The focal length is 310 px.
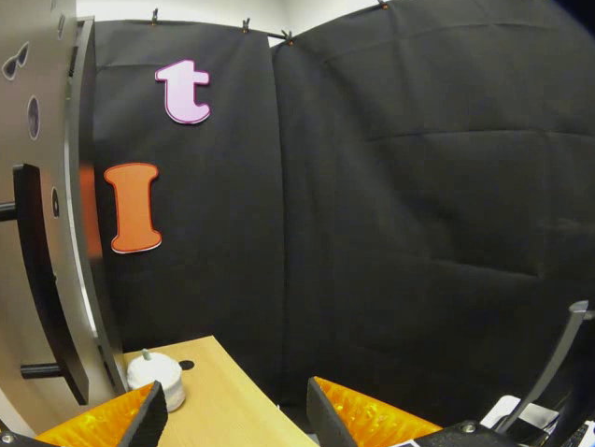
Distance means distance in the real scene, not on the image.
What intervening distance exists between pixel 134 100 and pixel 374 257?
252 mm

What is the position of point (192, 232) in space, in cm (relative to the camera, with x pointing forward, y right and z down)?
(24.5, -9.0, 0.8)

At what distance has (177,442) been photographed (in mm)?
113

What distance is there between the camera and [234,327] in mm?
274

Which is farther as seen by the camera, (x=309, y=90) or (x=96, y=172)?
(x=309, y=90)

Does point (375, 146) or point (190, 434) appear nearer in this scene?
point (190, 434)

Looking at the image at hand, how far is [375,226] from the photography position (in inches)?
9.53

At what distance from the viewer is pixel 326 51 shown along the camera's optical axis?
25.1 cm

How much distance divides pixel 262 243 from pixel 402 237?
0.131m

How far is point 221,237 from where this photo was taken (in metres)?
0.261

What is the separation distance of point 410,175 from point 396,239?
5.8 centimetres

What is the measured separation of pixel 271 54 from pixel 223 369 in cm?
35.7

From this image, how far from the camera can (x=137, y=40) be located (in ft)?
0.651

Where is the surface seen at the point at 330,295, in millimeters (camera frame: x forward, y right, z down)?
(277, 33, 76)

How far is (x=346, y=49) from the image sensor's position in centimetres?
23.5

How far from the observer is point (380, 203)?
9.37 inches

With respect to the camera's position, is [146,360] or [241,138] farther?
[241,138]
